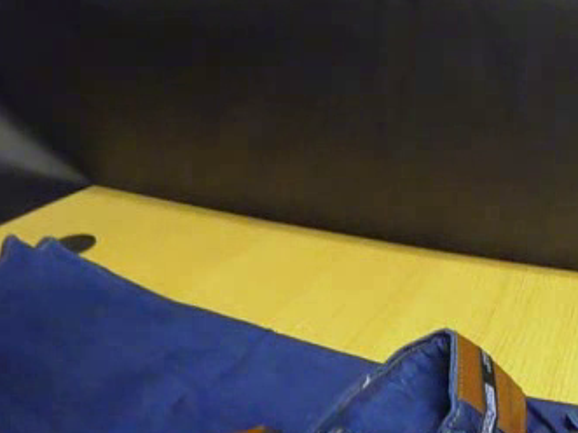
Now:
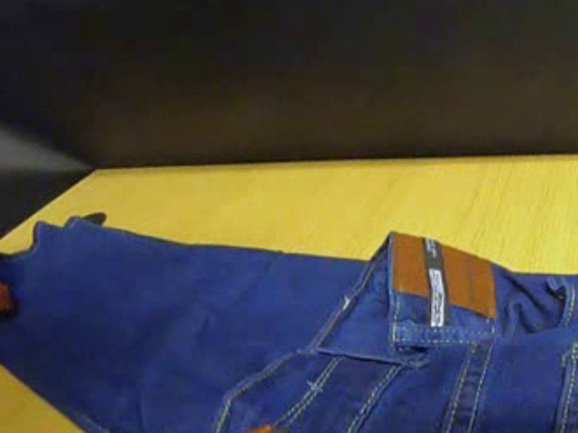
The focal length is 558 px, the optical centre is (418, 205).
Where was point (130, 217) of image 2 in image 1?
[116, 251]
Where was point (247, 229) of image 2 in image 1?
[241, 291]
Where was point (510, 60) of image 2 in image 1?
[564, 167]
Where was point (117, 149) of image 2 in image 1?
[120, 170]
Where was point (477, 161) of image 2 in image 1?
[498, 263]
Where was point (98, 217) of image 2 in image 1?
[81, 241]
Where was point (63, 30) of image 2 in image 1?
[97, 35]
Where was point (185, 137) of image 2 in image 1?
[195, 176]
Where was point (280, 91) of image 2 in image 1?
[309, 152]
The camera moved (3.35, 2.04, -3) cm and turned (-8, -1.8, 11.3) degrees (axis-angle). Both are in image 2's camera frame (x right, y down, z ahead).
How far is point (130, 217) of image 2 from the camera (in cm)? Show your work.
Match in image 1: (116, 251)
Lens distortion: too large to triangulate
Estimated depth ~ 55.5 cm
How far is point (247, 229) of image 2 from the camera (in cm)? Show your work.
Match in image 1: (241, 291)
Lens distortion: too large to triangulate
Estimated depth ~ 49.0 cm
